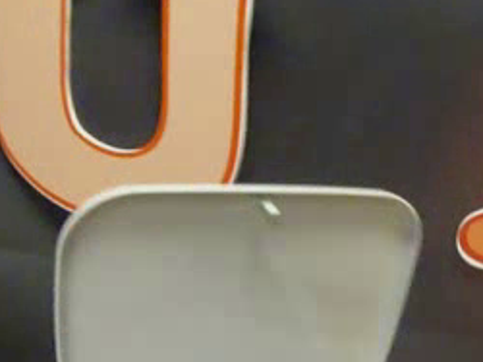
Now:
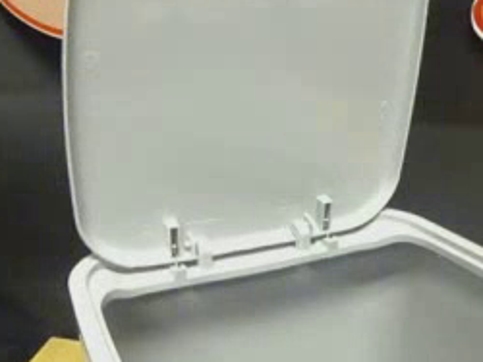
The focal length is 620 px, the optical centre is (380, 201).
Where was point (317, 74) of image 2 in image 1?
[294, 318]
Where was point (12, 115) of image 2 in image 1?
[18, 270]
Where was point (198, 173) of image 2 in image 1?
out of view
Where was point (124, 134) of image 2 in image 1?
out of view
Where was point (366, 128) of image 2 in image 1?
out of view
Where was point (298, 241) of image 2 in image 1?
out of view
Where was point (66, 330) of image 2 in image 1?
out of view
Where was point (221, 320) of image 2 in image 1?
out of view
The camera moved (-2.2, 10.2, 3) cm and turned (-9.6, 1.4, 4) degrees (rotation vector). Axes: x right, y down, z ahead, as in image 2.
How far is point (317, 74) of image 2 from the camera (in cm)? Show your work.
Match in image 1: (294, 318)
Lens distortion: too large to triangulate
Depth by eye: about 34.0 cm
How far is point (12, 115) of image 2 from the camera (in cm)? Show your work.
Match in image 1: (18, 270)
Lens distortion: too large to triangulate
Depth by eye: about 49.9 cm
